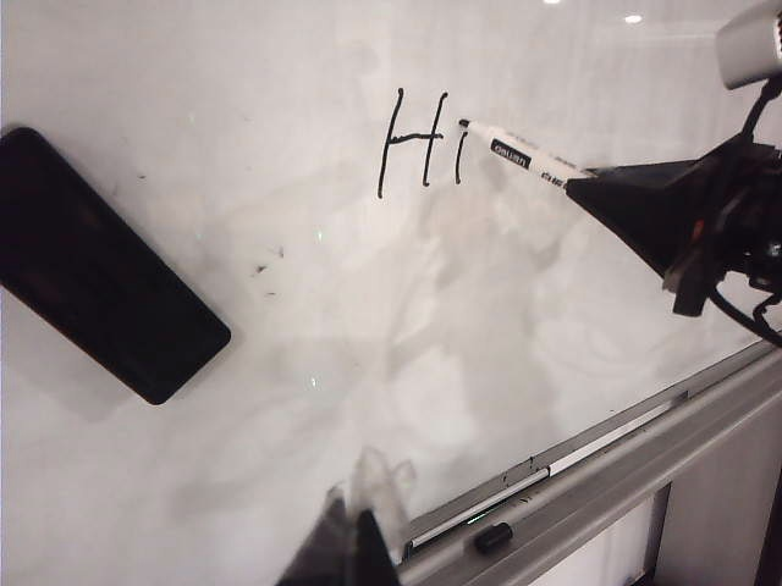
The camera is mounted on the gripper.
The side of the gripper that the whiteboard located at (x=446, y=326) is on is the right.
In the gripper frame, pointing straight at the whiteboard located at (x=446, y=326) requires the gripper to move down.
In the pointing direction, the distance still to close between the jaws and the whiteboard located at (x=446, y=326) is 0.273 m.
